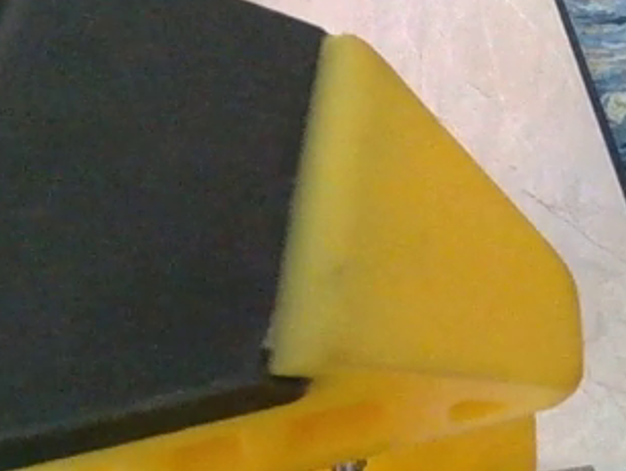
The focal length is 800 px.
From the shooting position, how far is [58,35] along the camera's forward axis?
74mm

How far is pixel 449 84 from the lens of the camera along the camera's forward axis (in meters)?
0.30

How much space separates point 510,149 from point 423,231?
21.7 centimetres

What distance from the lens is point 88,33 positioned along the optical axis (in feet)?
0.24

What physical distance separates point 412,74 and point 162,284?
10.68 inches

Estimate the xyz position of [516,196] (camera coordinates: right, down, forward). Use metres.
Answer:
(0.069, -0.013, 0.271)

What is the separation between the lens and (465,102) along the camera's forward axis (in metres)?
0.29

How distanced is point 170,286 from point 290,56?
0.03 metres

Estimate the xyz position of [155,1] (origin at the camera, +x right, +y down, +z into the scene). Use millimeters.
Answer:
(-15, -22, 76)

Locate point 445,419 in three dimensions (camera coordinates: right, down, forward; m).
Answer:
(0.012, 0.017, 0.072)

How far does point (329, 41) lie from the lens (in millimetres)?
75

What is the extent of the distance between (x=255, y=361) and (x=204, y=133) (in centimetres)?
2.2

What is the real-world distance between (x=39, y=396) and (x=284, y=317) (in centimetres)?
1.8

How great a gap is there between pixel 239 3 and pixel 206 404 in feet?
0.13

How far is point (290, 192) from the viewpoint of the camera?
6.6 cm

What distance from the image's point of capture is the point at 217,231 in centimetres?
6.4

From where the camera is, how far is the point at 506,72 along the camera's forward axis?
28.3 cm

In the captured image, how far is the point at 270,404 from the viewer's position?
5.9cm
